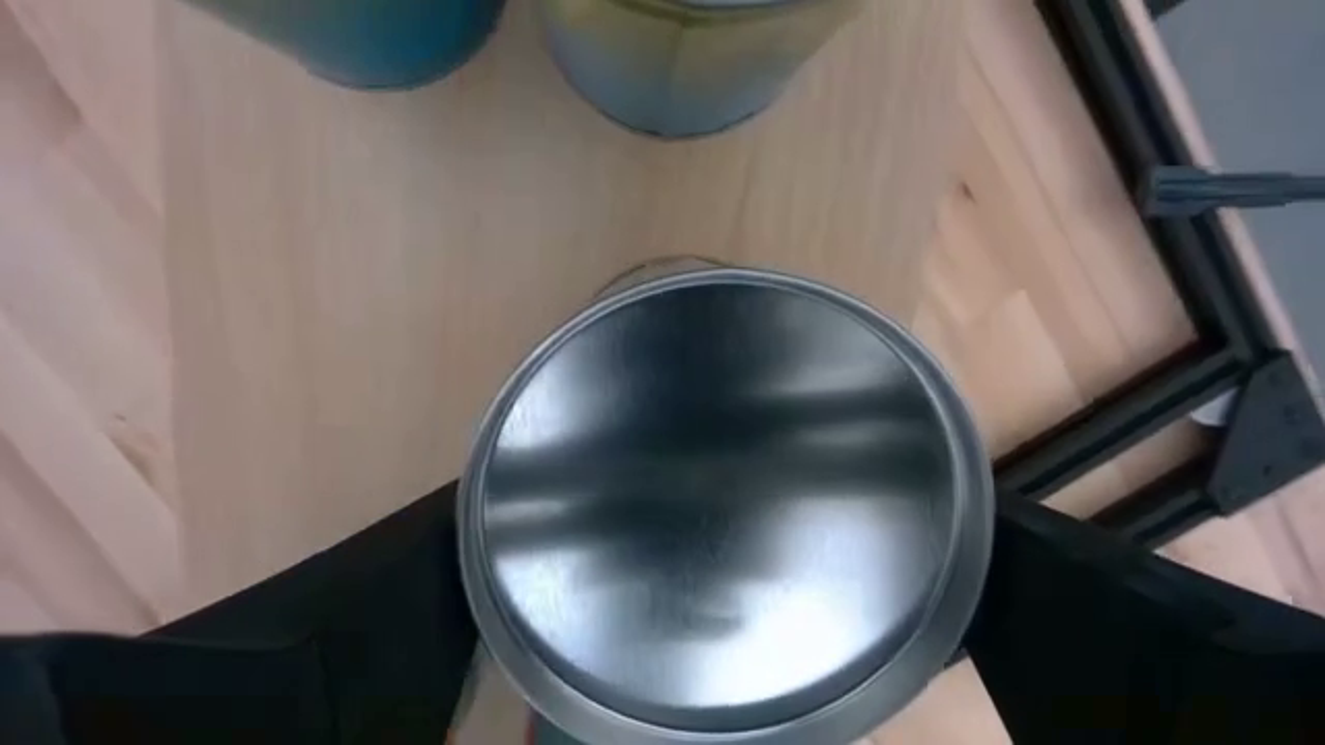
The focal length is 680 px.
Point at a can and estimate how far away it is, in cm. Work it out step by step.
Position in the image: (719, 510)
Opposite edges: (458, 503), (994, 503)
Size in pixels = 994 - 458 = 536 px
Actual size ~ 6.6 cm
Depth = focal length * actual size / size in pixels = 680 * 6.6 / 536 = 8.4 cm
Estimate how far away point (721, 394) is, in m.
0.083
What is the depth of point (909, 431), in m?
0.083
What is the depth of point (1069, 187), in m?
0.315
